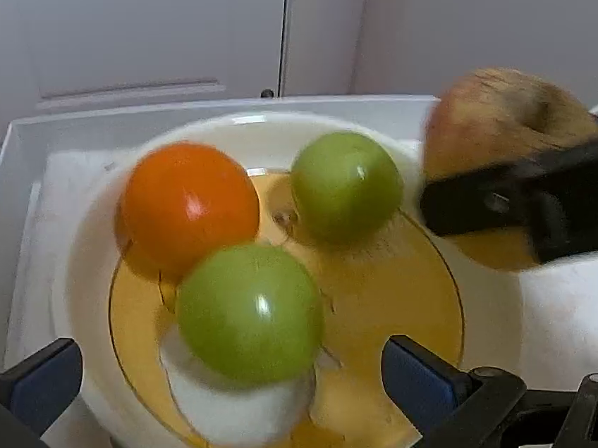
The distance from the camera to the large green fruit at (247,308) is 17.7 cm.
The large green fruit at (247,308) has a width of 5.2 cm.
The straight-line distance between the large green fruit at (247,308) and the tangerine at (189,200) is 5.7 cm.
